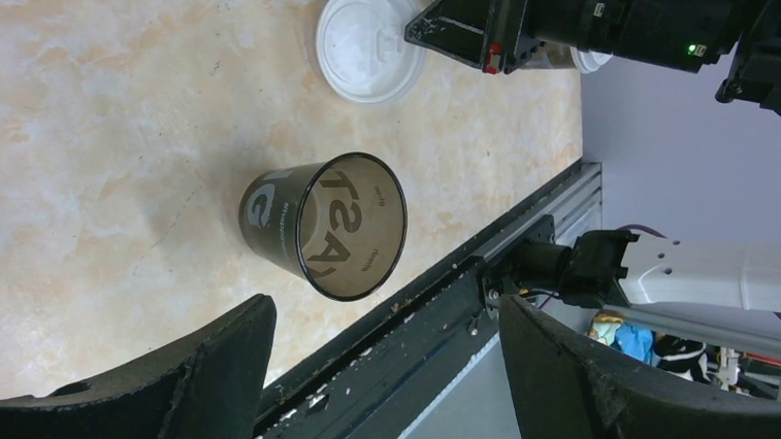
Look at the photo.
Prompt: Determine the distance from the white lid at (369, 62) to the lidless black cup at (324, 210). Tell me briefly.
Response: About 5.0 inches, straight-line.

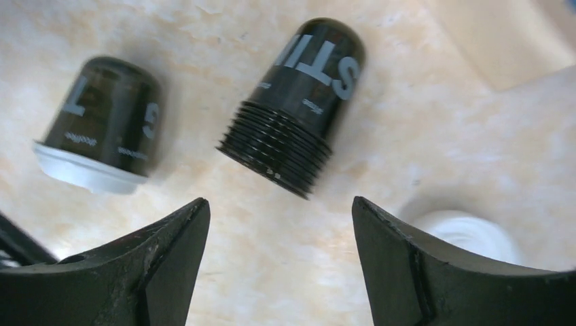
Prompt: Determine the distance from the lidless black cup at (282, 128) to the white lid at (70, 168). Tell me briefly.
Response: About 6.4 inches, straight-line.

